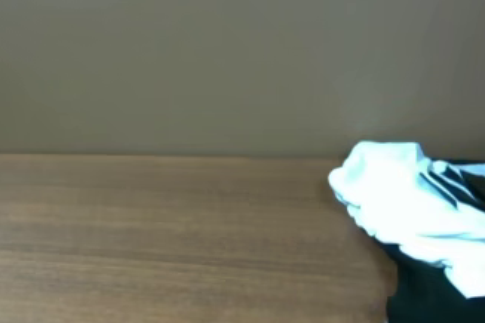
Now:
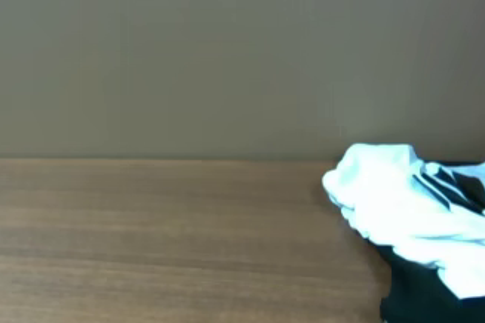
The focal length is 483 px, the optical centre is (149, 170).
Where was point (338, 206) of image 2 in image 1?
[344, 204]
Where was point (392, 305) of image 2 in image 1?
[398, 304]
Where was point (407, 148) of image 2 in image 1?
[414, 147]
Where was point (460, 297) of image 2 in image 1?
[467, 296]
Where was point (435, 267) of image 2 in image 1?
[442, 266]
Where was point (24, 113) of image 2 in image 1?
[29, 108]
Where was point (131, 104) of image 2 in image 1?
[136, 100]
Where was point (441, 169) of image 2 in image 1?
[448, 168]
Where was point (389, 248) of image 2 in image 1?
[395, 246]
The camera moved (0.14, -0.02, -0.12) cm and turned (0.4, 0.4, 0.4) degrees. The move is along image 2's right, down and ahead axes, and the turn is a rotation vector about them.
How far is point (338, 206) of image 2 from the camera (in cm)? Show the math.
Same point in image 1: (344, 204)
Lens distortion: small
Without the rotation = (344, 204) rotated by (-0.4, -0.4, -0.4) degrees = (340, 206)
Shift in x = 340 − 338 = 2 px, too small to triangulate
Depth by eye ≈ 50.3 cm
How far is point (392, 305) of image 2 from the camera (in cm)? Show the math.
Same point in image 1: (398, 304)
Lens distortion: small
Without the rotation = (398, 304) rotated by (-0.4, -0.4, -0.4) degrees = (395, 305)
Shift in x = 395 − 392 = 3 px, too small to triangulate
Depth by eye ≈ 34.4 cm
